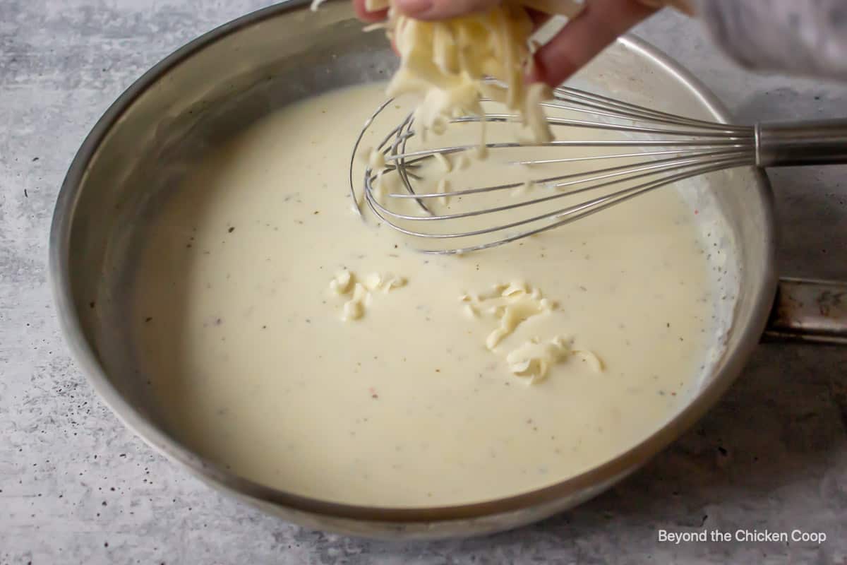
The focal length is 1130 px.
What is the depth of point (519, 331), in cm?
43.8
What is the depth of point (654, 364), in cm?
43.2
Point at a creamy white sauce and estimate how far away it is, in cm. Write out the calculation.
Location: (407, 339)
Endpoints: (136, 296), (699, 364)
Size in the image = √((699 − 136)² + (364 − 296)²) = 567 px
Actual size ≈ 22.1 cm
Depth = focal length × actual size / size in the image = 1130 × 22.1 / 567 = 44.0 cm
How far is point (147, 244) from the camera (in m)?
0.48
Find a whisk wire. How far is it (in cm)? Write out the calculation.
Location: (543, 213)
Endpoints: (356, 200), (753, 135)
Size in the image = √((753 − 356)² + (200 − 135)²) = 402 px
Actual size ≈ 16.2 cm
Depth = focal length × actual size / size in the image = 1130 × 16.2 / 402 = 45.5 cm
